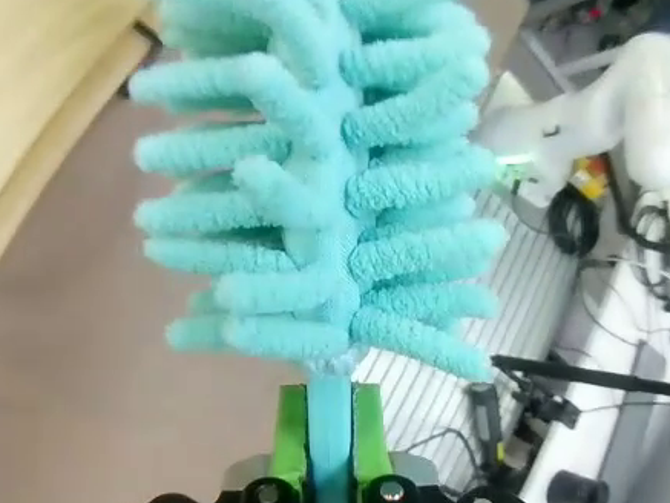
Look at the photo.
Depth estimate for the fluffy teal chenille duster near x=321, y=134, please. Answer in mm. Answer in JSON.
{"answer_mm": 102}
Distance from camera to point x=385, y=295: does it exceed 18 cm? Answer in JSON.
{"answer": false}
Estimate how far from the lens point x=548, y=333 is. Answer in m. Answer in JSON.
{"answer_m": 1.114}
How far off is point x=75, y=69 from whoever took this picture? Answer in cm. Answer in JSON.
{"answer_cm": 44.3}
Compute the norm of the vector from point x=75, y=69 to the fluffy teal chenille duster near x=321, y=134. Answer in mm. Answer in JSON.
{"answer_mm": 434}
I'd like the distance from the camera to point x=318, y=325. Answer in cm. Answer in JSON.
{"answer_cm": 11.3}
